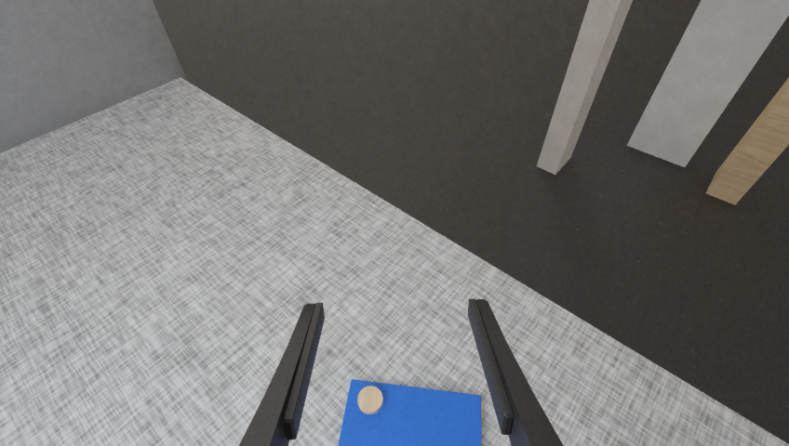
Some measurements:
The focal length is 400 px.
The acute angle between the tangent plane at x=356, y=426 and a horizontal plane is 0°.
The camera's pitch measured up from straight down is 42°.
